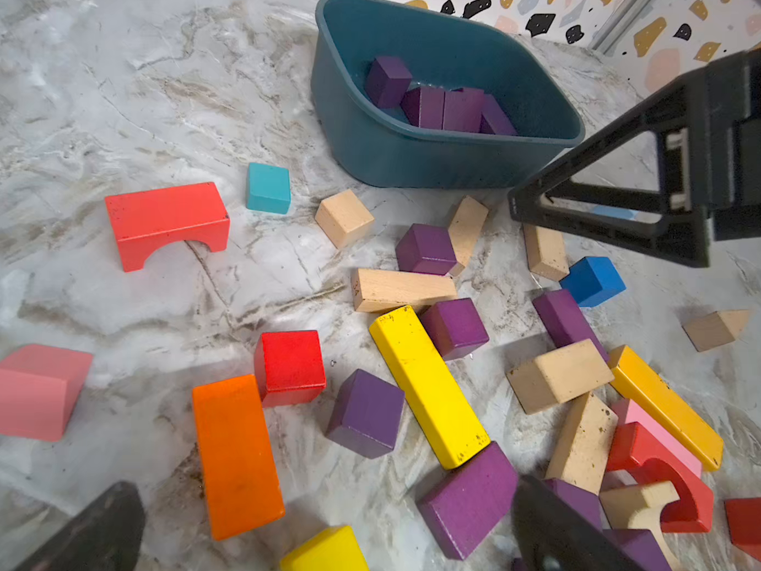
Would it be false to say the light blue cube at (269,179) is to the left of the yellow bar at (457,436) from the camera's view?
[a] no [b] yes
a

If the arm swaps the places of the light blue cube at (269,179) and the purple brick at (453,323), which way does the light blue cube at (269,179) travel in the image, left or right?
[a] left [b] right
b

